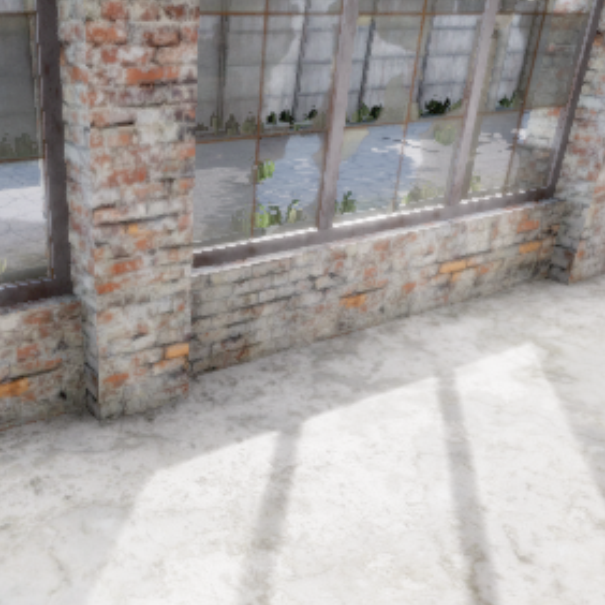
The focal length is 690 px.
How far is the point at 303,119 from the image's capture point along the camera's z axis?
23.3 metres

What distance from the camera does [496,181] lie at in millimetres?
16506

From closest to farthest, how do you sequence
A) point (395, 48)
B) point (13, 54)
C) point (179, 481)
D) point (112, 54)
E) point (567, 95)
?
point (112, 54) < point (179, 481) < point (567, 95) < point (13, 54) < point (395, 48)

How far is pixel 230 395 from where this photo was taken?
4225mm

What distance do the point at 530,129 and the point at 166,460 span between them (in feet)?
15.3

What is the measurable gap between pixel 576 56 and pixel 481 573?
14.9 ft

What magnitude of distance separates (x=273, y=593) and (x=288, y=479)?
78cm

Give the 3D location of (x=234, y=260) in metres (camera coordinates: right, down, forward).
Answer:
(-0.47, -0.26, 4.45)

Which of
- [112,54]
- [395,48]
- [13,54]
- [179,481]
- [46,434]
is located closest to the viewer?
[112,54]

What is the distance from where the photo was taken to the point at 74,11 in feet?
10.0

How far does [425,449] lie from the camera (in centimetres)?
393

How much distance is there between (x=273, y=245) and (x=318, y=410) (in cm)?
115

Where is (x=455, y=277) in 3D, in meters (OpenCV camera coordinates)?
(1.14, -0.18, 5.89)

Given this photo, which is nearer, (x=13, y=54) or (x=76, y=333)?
(x=76, y=333)

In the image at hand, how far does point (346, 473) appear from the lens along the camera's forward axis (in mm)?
3629

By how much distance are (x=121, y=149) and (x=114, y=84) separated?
0.30 meters

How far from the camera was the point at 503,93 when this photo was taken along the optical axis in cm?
2996

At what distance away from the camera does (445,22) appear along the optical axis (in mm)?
26326

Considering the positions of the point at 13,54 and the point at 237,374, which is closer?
the point at 237,374

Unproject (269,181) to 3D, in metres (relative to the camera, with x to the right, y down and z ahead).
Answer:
(-0.88, -2.62, 15.37)

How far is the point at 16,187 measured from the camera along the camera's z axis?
13.6 meters

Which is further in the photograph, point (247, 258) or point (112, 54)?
point (247, 258)

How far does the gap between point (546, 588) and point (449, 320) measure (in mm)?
2809
